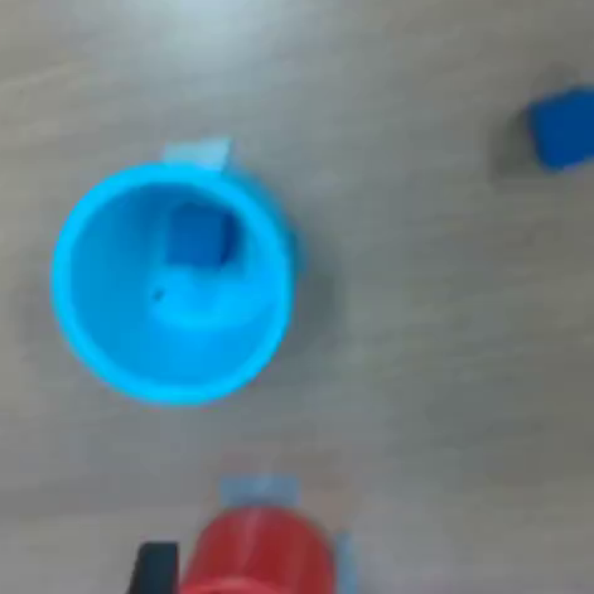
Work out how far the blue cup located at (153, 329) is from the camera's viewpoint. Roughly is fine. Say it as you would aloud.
Thirty-eight centimetres.
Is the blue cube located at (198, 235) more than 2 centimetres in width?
Yes.
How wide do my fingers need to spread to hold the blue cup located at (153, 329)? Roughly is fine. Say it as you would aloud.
Ten centimetres.
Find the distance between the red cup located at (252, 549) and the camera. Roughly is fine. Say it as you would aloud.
Thirty-eight centimetres.
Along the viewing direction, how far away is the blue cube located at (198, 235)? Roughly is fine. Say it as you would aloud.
Thirty-four centimetres.
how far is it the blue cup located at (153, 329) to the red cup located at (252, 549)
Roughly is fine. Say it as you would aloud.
Twelve centimetres.
